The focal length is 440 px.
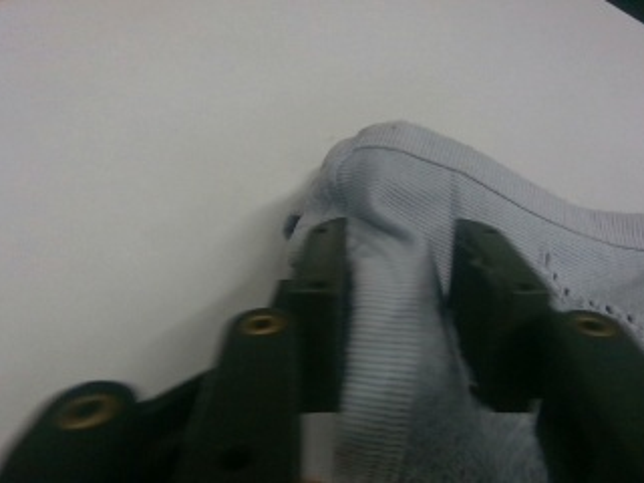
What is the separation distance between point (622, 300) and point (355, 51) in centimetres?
18.0

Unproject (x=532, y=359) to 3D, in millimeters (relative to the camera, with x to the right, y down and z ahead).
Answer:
(37, 21, 73)

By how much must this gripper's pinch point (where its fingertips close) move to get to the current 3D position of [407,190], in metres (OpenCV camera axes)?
(0.008, -0.024, 0.028)

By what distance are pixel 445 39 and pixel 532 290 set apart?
0.760 feet

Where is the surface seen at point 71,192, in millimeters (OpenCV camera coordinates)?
(-88, -18, 163)

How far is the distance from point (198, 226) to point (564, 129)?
0.20 metres

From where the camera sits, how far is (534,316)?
0.07 metres

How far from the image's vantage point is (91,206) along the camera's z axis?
0.527 feet

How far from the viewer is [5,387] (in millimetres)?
125

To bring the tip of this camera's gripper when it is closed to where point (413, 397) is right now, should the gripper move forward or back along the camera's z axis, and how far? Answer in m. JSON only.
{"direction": "back", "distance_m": 0.021}

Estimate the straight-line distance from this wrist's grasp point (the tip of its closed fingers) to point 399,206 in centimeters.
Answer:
3.0

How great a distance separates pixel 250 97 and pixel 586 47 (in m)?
0.24

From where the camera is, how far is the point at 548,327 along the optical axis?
6.9cm

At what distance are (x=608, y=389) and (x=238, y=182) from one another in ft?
0.48

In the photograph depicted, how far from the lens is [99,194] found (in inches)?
6.46

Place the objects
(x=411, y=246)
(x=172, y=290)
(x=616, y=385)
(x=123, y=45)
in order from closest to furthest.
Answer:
1. (x=616, y=385)
2. (x=411, y=246)
3. (x=172, y=290)
4. (x=123, y=45)

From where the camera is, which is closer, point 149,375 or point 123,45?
point 149,375

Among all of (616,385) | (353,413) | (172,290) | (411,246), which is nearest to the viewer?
(616,385)

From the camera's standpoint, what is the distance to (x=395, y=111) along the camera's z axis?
0.21m

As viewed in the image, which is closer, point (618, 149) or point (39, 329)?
point (39, 329)

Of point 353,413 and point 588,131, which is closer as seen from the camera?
point 353,413

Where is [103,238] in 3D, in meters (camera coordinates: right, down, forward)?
(-0.073, -0.001, 0.154)

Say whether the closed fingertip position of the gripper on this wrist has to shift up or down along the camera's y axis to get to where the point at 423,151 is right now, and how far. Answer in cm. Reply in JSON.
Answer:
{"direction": "up", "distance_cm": 4.0}

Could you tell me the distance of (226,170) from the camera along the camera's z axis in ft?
0.59

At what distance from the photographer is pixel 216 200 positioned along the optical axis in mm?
169

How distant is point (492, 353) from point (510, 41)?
0.862 feet

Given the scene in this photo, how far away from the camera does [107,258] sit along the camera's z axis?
0.493 feet
